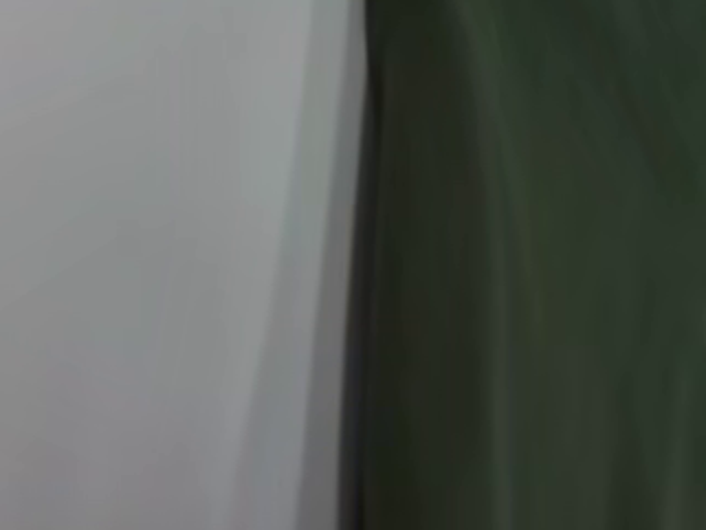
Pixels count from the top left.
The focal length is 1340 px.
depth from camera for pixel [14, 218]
181 mm
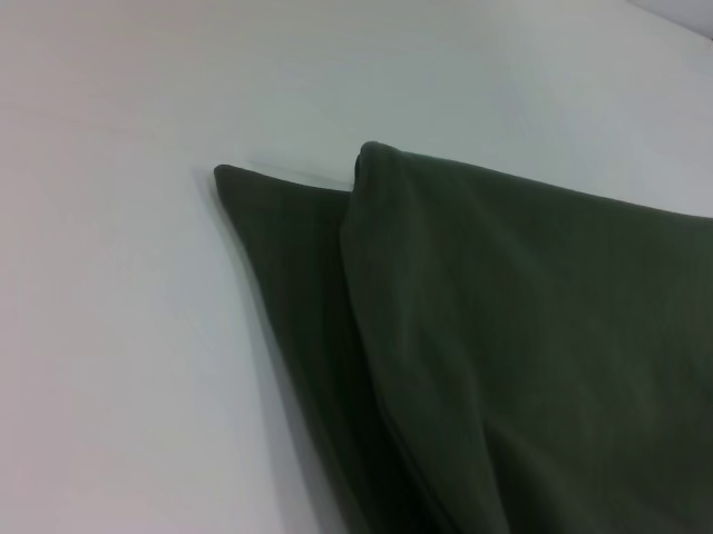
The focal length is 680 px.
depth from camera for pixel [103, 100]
303 mm
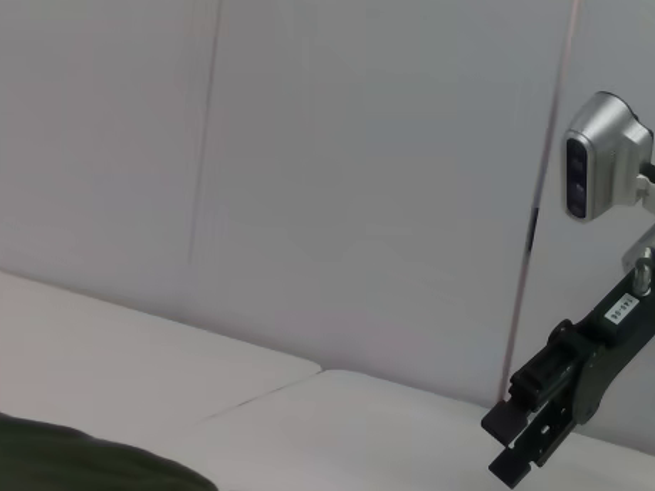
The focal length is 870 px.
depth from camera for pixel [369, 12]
854 mm
